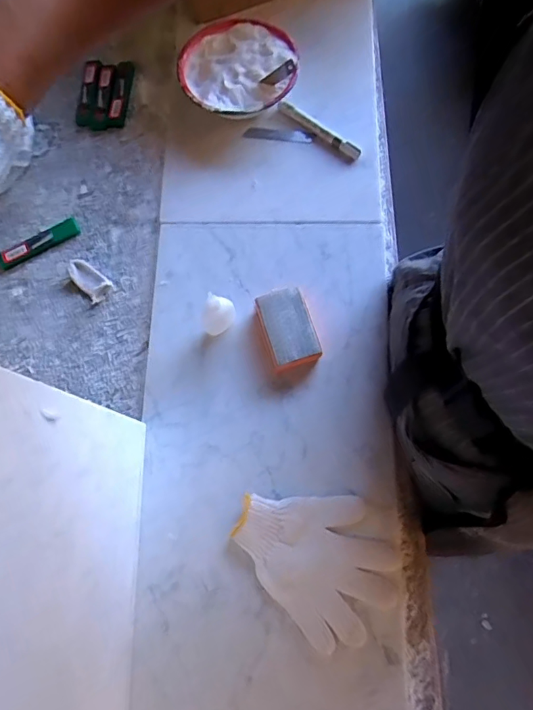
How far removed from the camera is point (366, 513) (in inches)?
21.74

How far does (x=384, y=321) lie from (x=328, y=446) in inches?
6.83

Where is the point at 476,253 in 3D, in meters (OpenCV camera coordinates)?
(0.113, -0.054, 0.259)

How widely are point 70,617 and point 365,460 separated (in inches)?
13.40

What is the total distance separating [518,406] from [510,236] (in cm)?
12.2

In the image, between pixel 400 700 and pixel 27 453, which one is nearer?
pixel 27 453

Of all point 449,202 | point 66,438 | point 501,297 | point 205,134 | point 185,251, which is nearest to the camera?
point 501,297

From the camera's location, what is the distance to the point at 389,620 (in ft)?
1.707

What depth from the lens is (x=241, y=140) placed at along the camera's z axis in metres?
0.697

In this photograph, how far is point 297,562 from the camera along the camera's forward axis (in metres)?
0.534

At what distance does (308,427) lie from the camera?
0.580 meters

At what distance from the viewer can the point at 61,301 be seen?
650mm

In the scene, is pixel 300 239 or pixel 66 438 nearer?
pixel 66 438

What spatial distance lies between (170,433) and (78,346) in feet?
0.581

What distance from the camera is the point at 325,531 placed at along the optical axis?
543 millimetres

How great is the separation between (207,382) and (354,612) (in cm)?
30.8

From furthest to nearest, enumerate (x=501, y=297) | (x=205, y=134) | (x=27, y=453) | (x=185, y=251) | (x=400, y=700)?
(x=205, y=134), (x=185, y=251), (x=400, y=700), (x=27, y=453), (x=501, y=297)

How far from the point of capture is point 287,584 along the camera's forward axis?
1.746 feet

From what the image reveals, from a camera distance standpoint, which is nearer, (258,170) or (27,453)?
(27,453)

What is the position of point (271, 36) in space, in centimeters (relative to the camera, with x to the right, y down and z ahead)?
(0.7, -44.8, 67.9)

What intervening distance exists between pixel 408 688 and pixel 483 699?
0.971 metres

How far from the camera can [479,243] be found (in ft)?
0.833

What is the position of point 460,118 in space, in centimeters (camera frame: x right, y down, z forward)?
(59.6, -72.7, 148.4)
